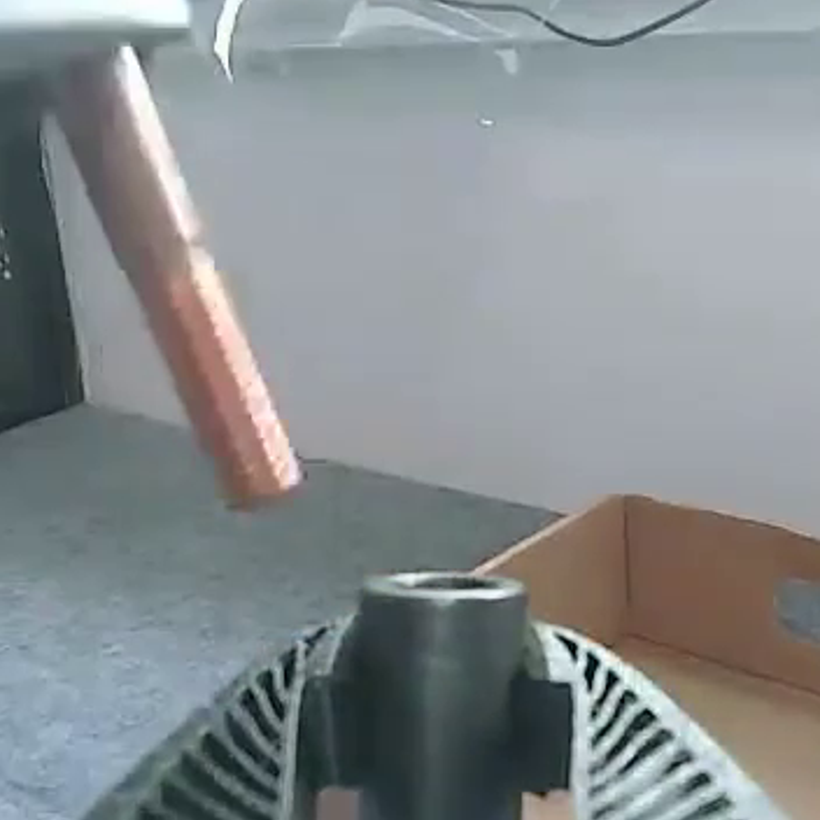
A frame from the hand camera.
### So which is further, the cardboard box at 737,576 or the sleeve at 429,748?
the cardboard box

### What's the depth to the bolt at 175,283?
~12.0 centimetres

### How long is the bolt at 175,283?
~5.1 centimetres

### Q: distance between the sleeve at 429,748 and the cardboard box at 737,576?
~33.0 centimetres

